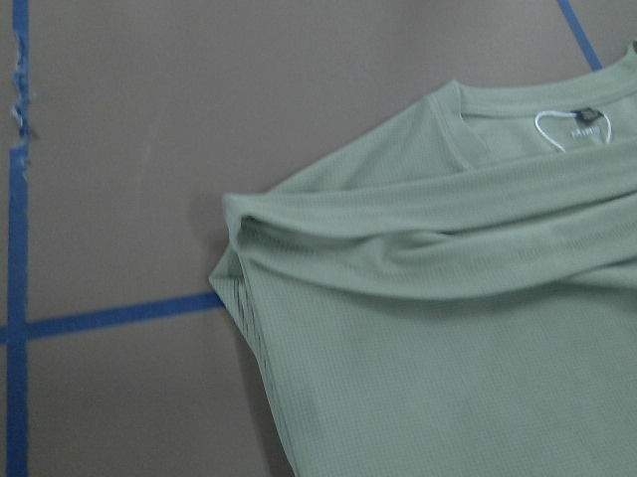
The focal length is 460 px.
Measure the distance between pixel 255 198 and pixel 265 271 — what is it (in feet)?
0.15

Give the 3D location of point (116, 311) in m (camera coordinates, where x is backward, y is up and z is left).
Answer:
(-0.245, -0.037, 0.107)

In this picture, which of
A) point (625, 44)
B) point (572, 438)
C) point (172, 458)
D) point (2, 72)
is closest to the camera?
point (172, 458)

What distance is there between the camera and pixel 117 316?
0.24 meters

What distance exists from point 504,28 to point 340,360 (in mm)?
276

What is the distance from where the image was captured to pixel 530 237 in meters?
0.28

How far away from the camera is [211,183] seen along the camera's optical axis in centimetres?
27.6

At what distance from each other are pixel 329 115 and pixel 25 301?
0.675 feet

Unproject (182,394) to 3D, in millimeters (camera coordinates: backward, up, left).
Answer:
(-234, -77, 69)

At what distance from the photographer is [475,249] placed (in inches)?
10.79

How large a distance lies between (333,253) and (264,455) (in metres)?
0.11

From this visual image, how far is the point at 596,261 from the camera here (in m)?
0.28

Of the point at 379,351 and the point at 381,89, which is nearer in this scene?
the point at 379,351

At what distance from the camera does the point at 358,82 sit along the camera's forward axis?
0.31 meters

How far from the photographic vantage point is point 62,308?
24.2cm

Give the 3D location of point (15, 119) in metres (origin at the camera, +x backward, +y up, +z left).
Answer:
(-0.278, 0.073, 0.183)

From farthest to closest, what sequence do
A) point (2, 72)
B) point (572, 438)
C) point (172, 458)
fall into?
1. point (2, 72)
2. point (572, 438)
3. point (172, 458)

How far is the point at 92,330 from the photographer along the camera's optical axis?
0.24 meters

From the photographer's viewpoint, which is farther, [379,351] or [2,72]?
[2,72]

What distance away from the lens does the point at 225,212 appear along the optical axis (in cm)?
26.7

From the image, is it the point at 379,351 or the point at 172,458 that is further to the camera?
the point at 379,351

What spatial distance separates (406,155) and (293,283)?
0.11 meters

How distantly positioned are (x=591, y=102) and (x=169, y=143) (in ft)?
0.95
